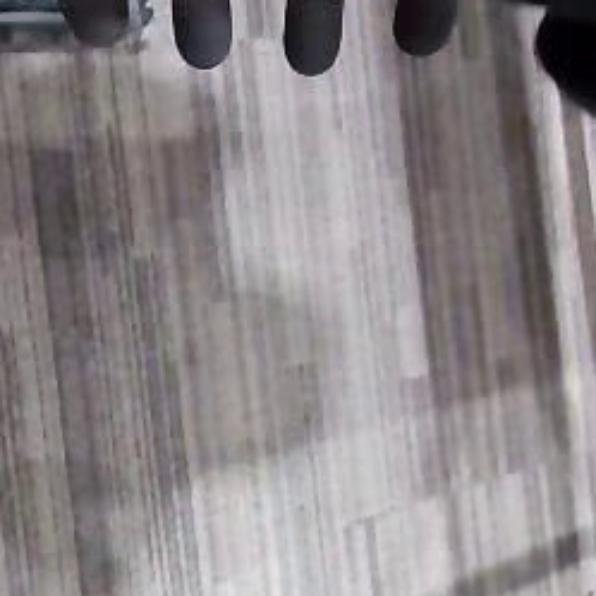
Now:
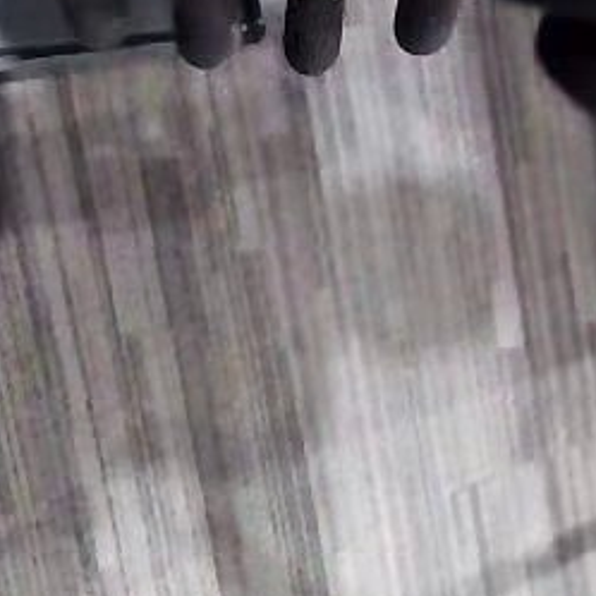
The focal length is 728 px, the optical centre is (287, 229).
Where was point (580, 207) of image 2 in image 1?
[493, 237]
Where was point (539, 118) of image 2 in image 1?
[454, 147]
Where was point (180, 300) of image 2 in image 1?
[63, 301]
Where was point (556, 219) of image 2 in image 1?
[468, 247]
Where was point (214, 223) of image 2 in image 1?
[106, 224]
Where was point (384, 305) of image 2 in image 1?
[284, 322]
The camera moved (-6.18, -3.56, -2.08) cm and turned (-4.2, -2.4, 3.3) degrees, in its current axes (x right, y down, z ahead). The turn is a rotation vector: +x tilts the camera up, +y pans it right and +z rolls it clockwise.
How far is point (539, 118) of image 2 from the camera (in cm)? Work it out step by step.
Match in image 1: (454, 147)
Lens distortion: small
With the camera's turn undone = (454, 147) rotated by (4.2, 2.4, -3.3) degrees = (482, 81)
Parallax in x = 482 - 539 = -57 px
Pixels from centre = 482 - 287 = 195 px
Depth = (focal length * move right - pixels from centre * move ahead) / parallax = (728 * (-6.18) - 195 * (-2.08)) / (-57) = (-4499.04 - (-405.6)) / (-57) = -4093.44 / (-57) = 71.8 cm
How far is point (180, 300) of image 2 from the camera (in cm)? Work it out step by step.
Match in image 1: (63, 301)
Lens distortion: small
With the camera's turn undone = (63, 301) rotated by (4.2, 2.4, -3.3) degrees = (100, 259)
Parallax in x = 100 - 180 = -80 px
Pixels from centre = 100 - 287 = -187 px
Depth = (focal length * move right - pixels from centre * move ahead) / parallax = (728 * (-6.18) - (-187) * (-2.08)) / (-80) = (-4499.04 - 388.96) / (-80) = -4888 / (-80) = 61.1 cm
